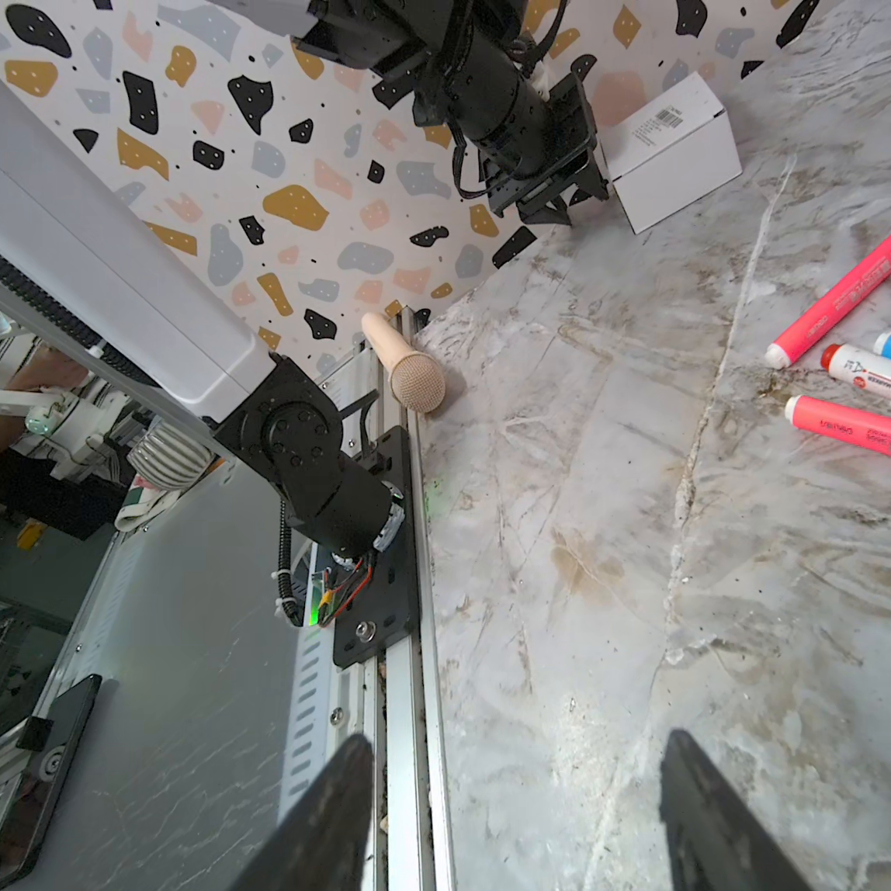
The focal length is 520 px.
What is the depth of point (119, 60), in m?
0.46
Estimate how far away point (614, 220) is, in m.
0.48
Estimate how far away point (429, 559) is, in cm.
37.3
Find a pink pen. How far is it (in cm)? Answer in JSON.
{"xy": [851, 289], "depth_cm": 28.5}
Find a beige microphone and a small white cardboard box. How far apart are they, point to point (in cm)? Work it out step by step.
Beige microphone: at (417, 379), depth ≈ 45.4 cm
Small white cardboard box: at (670, 150), depth ≈ 40.1 cm
Offset in the image plane ≈ 25.8 cm
Depth offset = 45.4 − 40.1 = 5.3 cm
Distance = √(offset in the image plane² + depth offset²) = √(25.8² + 5.3²) = 26.3 cm
